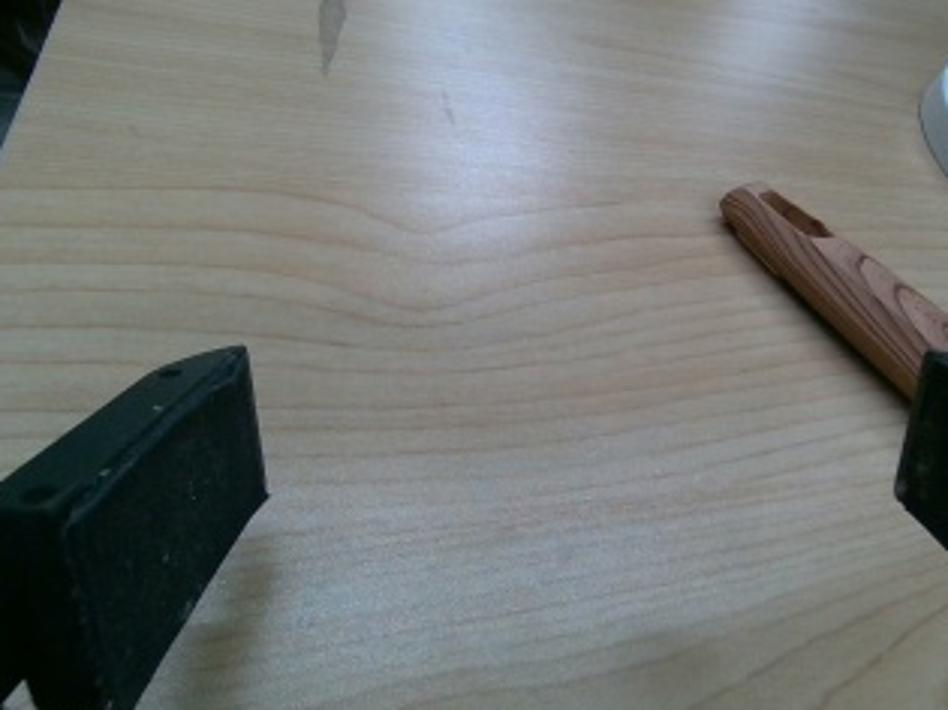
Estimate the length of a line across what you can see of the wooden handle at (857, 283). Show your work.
True size ≈ 1.9 cm
Edges: (828, 320), (876, 262)
Size in pixels = √((876 − 828)² + (320 − 262)²) = 75 px
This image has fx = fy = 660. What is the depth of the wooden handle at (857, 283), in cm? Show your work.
Depth = focal length × true size ÷ size in pixels = 660 × 1.9 ÷ 75 = 16.7 cm
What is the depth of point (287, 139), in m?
0.168
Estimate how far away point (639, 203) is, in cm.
18.5
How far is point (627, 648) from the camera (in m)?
0.110
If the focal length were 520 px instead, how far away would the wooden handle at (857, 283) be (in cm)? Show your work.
Depth = focal length × true size ÷ size in pixels = 520 × 1.9 ÷ 75 = 13.2 cm
